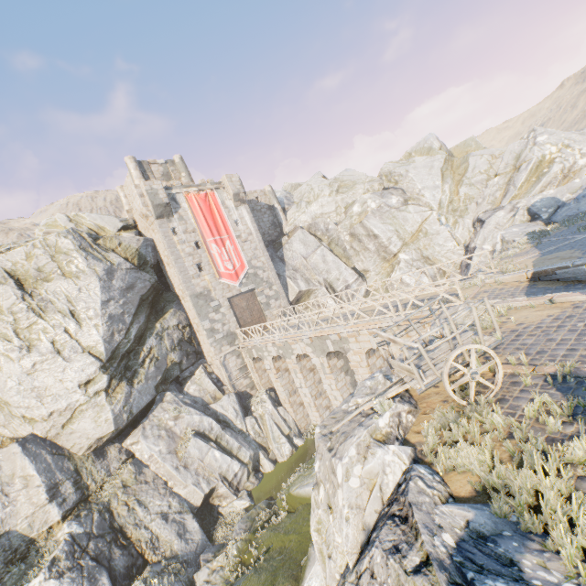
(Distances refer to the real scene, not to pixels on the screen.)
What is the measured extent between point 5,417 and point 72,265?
384 inches

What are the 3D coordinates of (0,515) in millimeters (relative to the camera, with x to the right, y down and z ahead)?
(-14399, 10929, 14422)

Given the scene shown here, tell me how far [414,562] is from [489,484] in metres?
1.60

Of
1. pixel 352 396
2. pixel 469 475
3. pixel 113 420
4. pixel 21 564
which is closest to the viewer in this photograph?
pixel 469 475

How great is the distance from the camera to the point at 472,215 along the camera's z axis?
2788 centimetres

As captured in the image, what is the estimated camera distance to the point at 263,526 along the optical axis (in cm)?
1491

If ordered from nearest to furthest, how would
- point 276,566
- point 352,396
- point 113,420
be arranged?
point 352,396 < point 276,566 < point 113,420

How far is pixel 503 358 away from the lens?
6.92 metres

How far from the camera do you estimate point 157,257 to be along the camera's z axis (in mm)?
25297

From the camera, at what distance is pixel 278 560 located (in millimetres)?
12492

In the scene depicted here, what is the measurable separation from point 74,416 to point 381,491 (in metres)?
20.0

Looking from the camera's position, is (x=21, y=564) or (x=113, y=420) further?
(x=113, y=420)

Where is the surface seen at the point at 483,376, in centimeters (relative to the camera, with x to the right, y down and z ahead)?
(422, 185, 647)

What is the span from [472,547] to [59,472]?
69.1ft

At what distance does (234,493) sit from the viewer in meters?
18.7

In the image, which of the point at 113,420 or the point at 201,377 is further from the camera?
the point at 201,377

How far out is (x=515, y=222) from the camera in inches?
922

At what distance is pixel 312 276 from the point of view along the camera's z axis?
31.3m

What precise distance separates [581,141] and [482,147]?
12.6 m

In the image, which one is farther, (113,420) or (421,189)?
(421,189)

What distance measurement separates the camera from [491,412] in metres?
5.21

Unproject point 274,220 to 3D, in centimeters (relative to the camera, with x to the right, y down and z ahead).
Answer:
(-220, -854, 3438)

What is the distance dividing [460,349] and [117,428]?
65.7 feet
